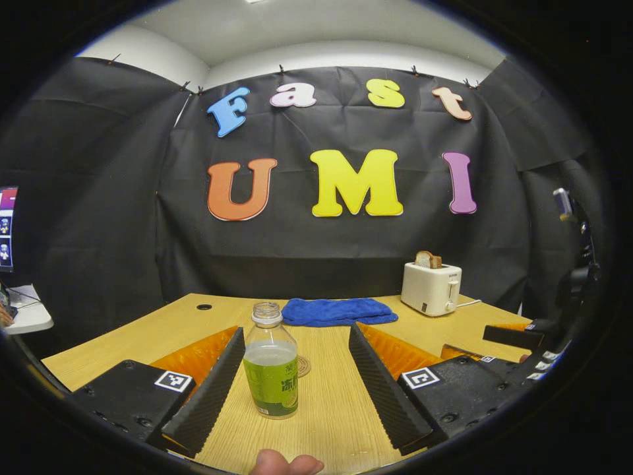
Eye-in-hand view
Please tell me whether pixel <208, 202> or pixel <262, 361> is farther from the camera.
Pixel <208, 202>
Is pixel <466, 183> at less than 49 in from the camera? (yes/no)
Yes
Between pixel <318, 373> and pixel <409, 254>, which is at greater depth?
Pixel <409, 254>
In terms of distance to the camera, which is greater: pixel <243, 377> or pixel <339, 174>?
Pixel <339, 174>
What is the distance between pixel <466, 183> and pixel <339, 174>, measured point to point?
21.5 in
